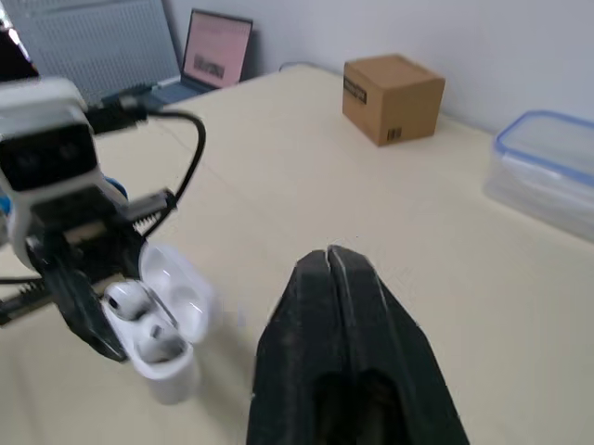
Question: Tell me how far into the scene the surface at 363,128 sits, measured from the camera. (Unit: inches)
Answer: 23.5 inches

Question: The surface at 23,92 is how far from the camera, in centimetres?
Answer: 16.7 centimetres

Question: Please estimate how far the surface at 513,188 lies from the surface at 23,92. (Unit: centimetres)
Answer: 46.0 centimetres

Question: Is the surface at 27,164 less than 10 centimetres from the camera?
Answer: Nope

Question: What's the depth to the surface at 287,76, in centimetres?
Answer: 82.6 centimetres

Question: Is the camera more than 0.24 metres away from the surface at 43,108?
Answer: Nope

